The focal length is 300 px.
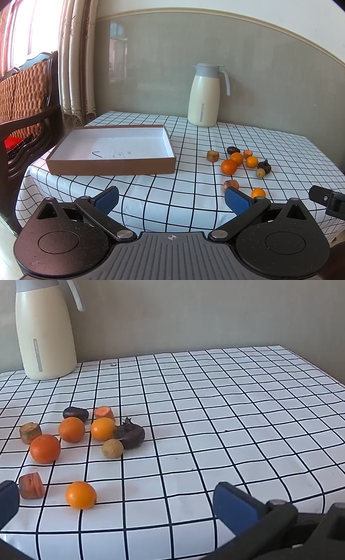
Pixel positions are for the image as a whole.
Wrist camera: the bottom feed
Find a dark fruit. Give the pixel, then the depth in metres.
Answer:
(131,435), 0.402 metres

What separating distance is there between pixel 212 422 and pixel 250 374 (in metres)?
0.23

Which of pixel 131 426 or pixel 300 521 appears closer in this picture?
pixel 300 521

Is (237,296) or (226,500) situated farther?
(237,296)

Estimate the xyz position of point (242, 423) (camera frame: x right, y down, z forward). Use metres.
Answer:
(0.110, 0.006, 0.460)

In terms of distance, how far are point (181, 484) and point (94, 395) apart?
299 mm

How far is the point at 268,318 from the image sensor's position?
787mm

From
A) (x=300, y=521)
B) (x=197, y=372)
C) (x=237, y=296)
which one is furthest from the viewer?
(x=237, y=296)

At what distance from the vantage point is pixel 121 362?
725mm

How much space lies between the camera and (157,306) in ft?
2.38

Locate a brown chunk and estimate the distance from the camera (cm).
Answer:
(32, 485), 30.5 cm

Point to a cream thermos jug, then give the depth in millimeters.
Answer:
(45, 326), 585 millimeters

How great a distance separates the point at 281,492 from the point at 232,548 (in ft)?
0.93

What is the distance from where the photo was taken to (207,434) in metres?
0.44

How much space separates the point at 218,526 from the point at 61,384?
0.47 m

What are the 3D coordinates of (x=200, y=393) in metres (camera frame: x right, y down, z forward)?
(0.053, -0.049, 0.560)

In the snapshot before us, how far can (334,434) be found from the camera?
1.367 ft

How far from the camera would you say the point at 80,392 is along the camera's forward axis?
577 millimetres

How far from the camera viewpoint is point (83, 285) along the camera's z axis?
664 mm

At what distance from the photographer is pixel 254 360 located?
71.3cm
